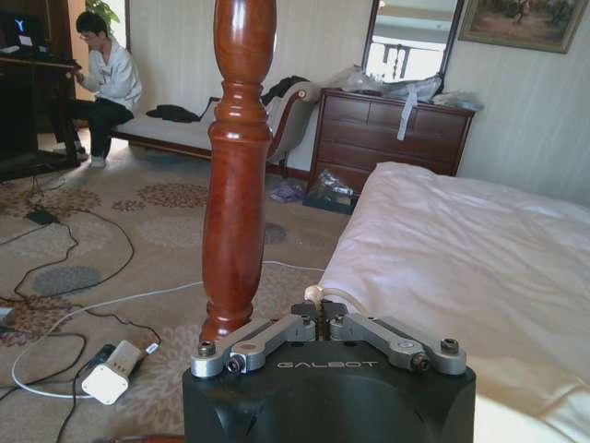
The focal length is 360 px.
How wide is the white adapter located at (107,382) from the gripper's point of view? Something like 8.9 centimetres.
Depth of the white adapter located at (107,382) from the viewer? I'd say 98.7 centimetres.
